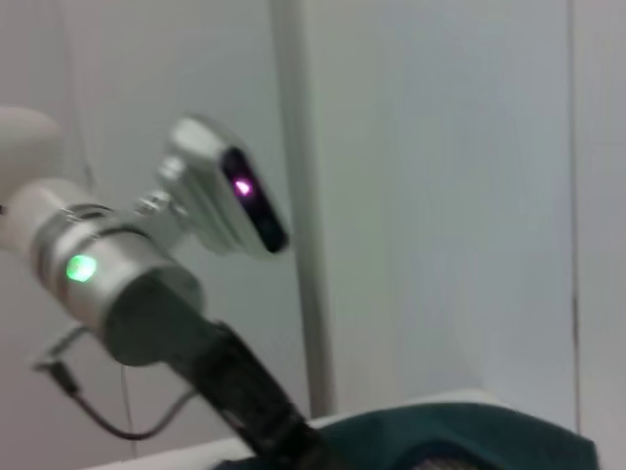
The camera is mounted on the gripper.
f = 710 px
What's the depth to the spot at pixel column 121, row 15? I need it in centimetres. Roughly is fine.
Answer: approx. 130cm
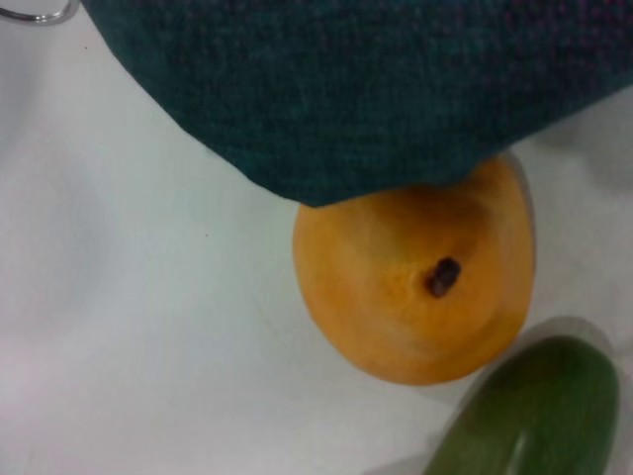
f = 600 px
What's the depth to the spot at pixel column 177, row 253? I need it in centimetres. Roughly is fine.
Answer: approx. 23cm
